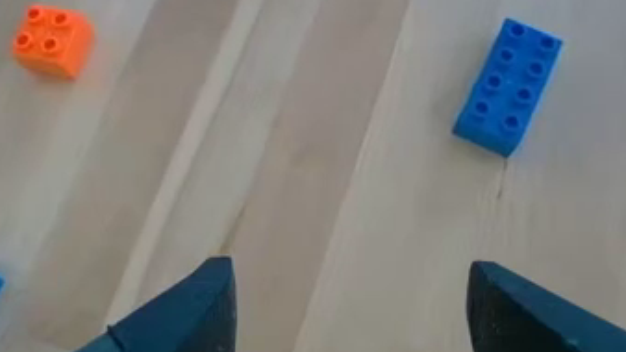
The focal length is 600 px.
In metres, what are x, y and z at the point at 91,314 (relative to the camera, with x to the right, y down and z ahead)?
(-0.113, 0.070, 0.300)

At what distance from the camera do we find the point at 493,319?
0.094m

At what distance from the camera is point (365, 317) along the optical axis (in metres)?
0.294

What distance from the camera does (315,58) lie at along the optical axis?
0.339 metres

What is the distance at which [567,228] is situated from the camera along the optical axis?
0.303 metres

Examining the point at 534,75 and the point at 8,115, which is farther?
the point at 8,115

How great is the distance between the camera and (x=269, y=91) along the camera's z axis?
33.4cm

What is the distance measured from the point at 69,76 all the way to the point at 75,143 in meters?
0.040

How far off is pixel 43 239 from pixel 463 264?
8.60 inches

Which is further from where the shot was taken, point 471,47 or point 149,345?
point 471,47

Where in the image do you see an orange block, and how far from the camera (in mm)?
[52, 39], 325 mm

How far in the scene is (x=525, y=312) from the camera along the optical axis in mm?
84

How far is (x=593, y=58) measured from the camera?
0.331 meters

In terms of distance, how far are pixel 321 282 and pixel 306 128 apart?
8.3cm

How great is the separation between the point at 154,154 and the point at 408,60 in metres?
0.149

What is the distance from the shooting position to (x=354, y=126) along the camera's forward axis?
325 millimetres

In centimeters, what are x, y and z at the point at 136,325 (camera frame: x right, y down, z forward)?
(-2.3, 1.9, 7.7)

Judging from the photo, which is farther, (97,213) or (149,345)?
(97,213)
